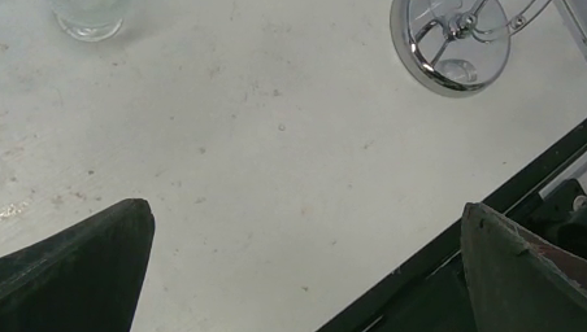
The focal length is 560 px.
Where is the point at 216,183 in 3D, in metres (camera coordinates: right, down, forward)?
(-0.068, 0.015, 0.506)

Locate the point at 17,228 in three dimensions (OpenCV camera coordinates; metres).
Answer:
(-0.214, 0.049, 0.449)

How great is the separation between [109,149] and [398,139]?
10.98 inches

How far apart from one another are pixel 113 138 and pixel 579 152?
1.730ft

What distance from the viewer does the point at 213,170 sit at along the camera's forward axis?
1.663 ft

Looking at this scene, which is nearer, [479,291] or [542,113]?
[479,291]

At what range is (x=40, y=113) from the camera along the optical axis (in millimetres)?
467

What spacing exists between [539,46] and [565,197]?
186 mm

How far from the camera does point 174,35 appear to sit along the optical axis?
1.688 ft

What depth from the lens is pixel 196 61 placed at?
517 millimetres

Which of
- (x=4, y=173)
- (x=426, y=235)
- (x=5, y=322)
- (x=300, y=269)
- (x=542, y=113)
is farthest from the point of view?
(x=542, y=113)

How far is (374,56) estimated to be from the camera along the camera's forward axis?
0.582 m

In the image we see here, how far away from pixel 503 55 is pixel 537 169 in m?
0.137

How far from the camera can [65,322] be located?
103 mm

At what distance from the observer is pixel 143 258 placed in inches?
5.76

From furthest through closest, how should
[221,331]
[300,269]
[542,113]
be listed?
[542,113] → [300,269] → [221,331]

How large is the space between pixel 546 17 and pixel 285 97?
1.202 ft

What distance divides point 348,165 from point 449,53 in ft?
0.557

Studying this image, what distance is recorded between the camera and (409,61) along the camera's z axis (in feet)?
1.921

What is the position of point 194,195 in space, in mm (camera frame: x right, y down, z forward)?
(-86, 25, 498)

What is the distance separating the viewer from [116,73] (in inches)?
19.36

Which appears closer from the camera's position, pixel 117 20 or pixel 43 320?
pixel 43 320
